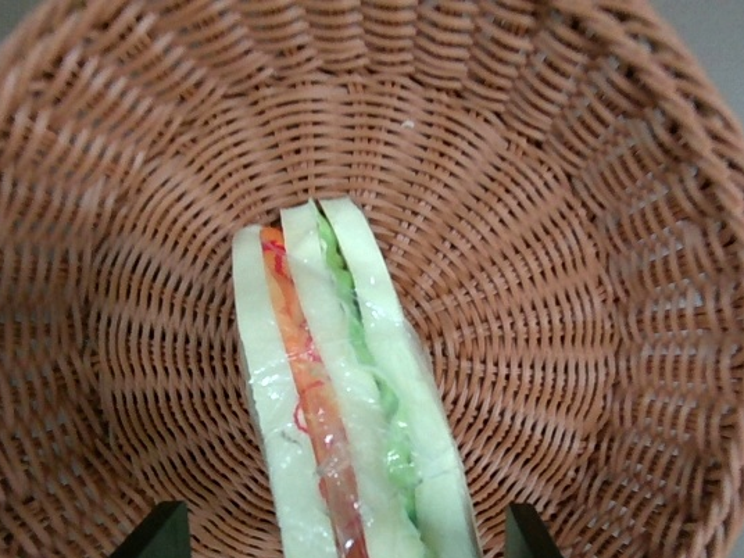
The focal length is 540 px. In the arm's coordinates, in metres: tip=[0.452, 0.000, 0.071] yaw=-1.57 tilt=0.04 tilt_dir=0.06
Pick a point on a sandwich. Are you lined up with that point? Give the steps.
Sandwich: at (353, 472)
Going straight down, the gripper lands at: (351, 512)
Offset right in the picture ≈ 0.003 m
Offset up in the picture ≈ 0.022 m
Picture right, in the arm's axes = (cos(yaw), sin(yaw)) = (cos(-1.57), sin(-1.57)) = (0.001, -1.000)
Picture up, in the arm's axes = (-sin(yaw), cos(yaw)) = (1.000, 0.001)
Move = offset right * picture right + offset up * picture up = 0.003 * (0.001, -1.000) + 0.022 * (1.000, 0.001) = (0.022, -0.003) m
New position = tip + move = (0.452, 0.000) + (0.022, -0.003) = (0.474, -0.003) m
Distance to move = sqrt(0.022^2 + (-0.003)^2) = 0.022 m
Lined up (within 0.02 m)? 0.022 >= 0.02, so no
